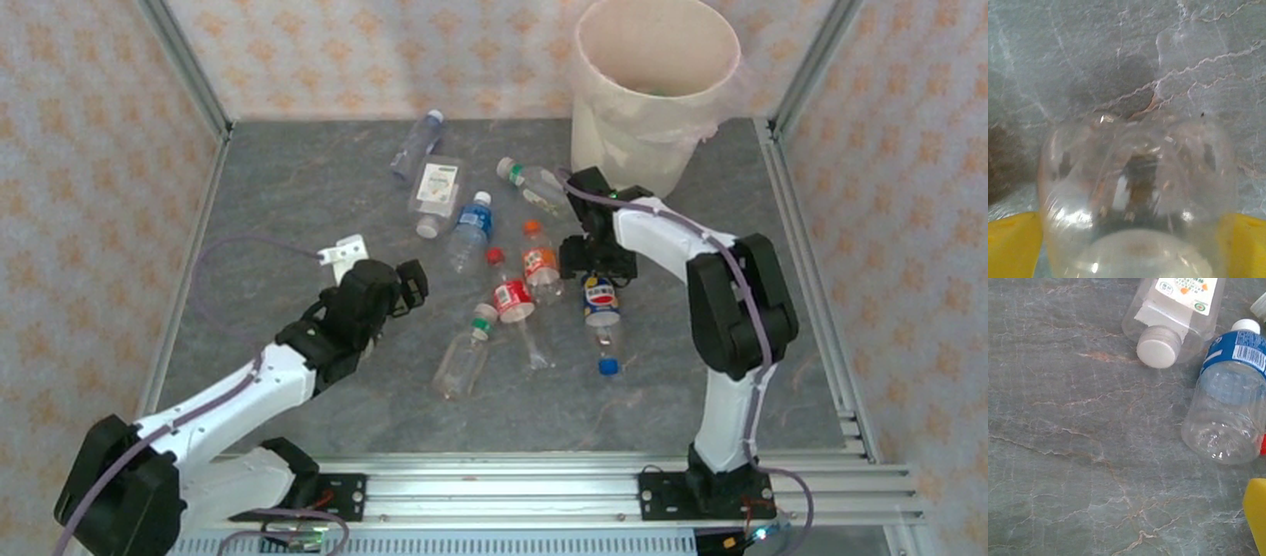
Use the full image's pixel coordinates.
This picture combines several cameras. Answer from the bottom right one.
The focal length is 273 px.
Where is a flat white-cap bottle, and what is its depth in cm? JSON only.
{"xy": [1178, 300], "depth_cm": 26.6}
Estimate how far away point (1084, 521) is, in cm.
20.2
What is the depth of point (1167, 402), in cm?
27.1
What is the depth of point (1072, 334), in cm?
27.5
